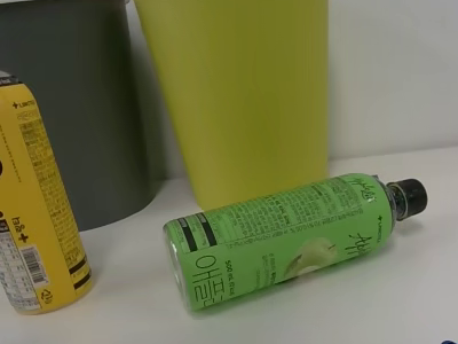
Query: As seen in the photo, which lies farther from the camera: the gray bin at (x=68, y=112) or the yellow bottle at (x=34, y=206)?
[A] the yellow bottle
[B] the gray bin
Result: B
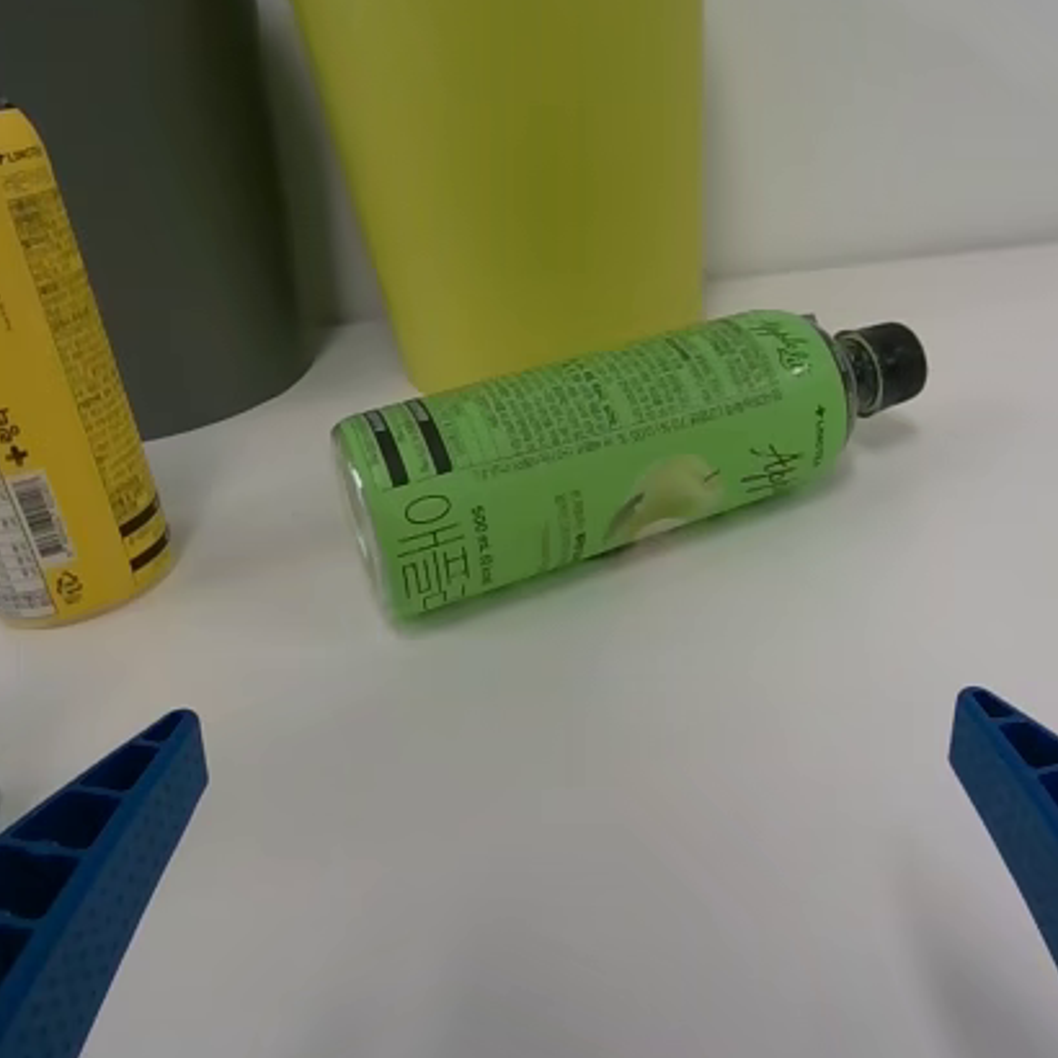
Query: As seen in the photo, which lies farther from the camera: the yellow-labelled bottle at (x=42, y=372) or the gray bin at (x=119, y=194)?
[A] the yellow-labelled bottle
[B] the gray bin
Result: B
